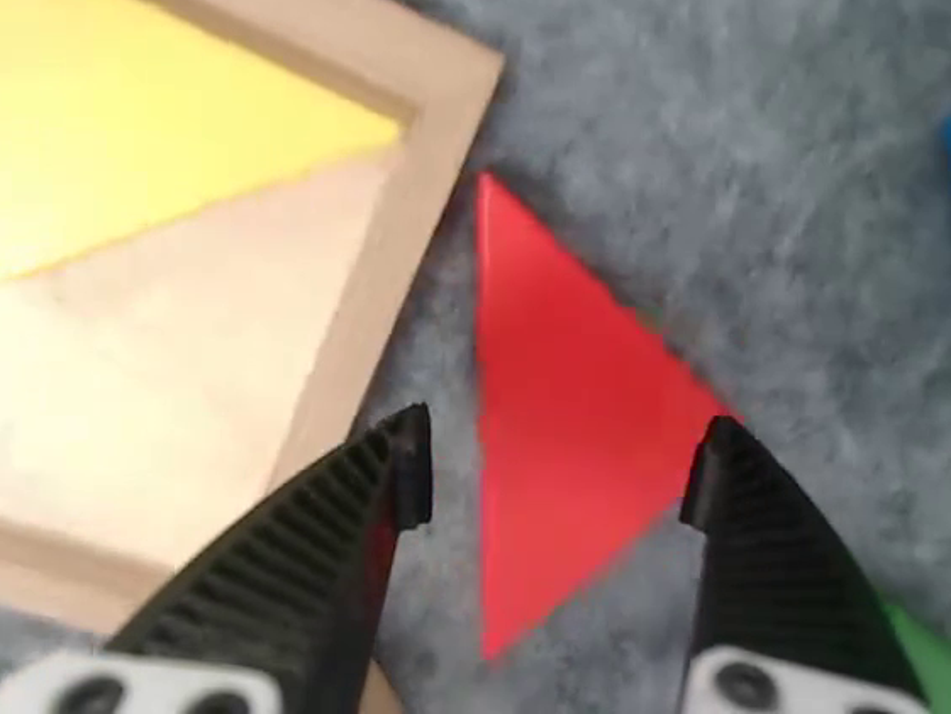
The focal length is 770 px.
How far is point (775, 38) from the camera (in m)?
0.124
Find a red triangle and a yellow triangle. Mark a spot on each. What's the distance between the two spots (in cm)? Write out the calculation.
Red triangle: at (567, 409), depth ≈ 13.4 cm
Yellow triangle: at (116, 121), depth ≈ 11.6 cm
Difference across the image ≈ 8.4 cm
Depth difference = 13.4 - 11.6 = 1.8 cm
Distance = √(difference across the image² + depth difference²) = √(8.4² + 1.8²) = 8.6 cm
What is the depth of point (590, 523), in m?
0.140
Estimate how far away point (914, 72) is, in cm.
12.7
